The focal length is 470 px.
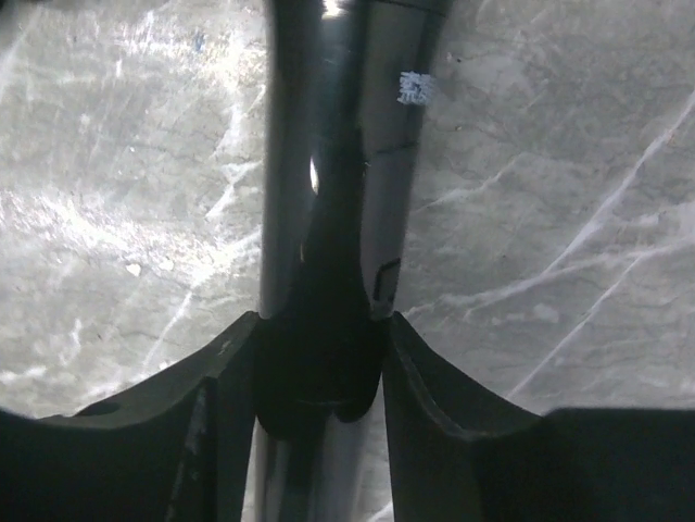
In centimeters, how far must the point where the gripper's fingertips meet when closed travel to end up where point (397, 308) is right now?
2.5

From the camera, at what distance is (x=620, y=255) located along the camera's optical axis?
0.145 metres

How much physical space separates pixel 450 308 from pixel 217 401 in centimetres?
8.7

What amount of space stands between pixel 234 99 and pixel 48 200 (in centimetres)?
6.6

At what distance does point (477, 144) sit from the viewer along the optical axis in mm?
135

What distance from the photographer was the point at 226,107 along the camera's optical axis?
132mm

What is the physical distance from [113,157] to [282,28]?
0.071 meters

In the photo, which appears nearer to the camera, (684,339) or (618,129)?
(618,129)

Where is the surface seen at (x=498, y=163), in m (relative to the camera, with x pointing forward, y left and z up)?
(0.136, -0.044, 0.028)

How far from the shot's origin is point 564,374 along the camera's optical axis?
6.25 inches

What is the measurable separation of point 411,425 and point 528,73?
101mm

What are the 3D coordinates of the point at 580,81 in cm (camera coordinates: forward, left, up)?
(12.9, -6.4, 4.9)

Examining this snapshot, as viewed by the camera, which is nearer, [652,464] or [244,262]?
[652,464]

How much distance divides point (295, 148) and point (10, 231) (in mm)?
105

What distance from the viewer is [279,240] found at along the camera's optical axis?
0.112 m

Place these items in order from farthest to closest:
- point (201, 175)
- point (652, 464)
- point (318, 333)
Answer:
point (201, 175), point (318, 333), point (652, 464)

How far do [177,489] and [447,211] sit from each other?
0.103m

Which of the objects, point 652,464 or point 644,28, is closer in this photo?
point 652,464

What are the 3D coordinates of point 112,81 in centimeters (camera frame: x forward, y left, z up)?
(13.0, 6.6, 5.1)

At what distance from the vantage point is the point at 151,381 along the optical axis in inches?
3.48

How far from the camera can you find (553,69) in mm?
128

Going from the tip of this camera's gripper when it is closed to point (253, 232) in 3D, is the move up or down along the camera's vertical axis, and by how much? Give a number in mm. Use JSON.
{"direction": "up", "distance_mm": 27}

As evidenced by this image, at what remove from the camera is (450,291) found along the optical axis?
150 millimetres

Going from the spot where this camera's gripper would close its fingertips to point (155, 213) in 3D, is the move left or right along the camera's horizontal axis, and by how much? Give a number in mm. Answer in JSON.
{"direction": "left", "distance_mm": 50}

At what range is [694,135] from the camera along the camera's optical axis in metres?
0.133

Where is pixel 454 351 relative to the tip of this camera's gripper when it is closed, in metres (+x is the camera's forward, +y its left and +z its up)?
(0.007, -0.044, -0.012)

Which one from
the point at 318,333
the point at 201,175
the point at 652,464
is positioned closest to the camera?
the point at 652,464
